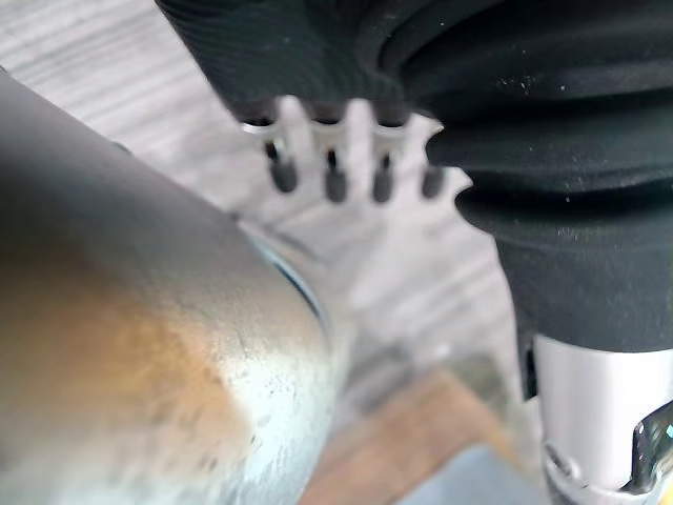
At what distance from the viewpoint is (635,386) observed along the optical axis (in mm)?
61

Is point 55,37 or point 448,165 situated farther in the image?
point 55,37

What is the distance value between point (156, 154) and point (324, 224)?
268 millimetres

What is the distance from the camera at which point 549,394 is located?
0.243 ft

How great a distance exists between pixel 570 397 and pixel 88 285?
10.7 cm

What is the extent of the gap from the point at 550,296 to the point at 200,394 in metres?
0.083

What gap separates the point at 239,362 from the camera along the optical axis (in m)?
0.094

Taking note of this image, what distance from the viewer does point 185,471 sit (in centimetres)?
7.4

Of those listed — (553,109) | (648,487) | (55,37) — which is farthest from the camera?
(55,37)

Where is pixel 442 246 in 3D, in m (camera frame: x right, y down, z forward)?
(0.176, -0.026, 0.589)

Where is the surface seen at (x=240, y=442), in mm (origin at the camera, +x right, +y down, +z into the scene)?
(-31, 52, 91)

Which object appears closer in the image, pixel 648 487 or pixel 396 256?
pixel 648 487

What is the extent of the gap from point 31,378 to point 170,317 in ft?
0.092

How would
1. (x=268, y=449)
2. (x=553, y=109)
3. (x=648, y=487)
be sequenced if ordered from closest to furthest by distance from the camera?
(x=553, y=109) → (x=648, y=487) → (x=268, y=449)

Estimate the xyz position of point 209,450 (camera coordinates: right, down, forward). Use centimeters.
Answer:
(-3.5, 4.8, 8.1)

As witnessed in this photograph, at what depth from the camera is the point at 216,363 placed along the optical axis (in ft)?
0.284

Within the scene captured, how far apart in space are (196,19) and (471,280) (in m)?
0.621

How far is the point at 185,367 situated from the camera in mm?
78

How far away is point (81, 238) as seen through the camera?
0.239 ft

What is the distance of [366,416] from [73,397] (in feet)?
1.994

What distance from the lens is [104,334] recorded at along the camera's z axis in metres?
0.066

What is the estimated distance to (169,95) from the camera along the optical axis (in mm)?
459

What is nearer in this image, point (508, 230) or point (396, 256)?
point (508, 230)
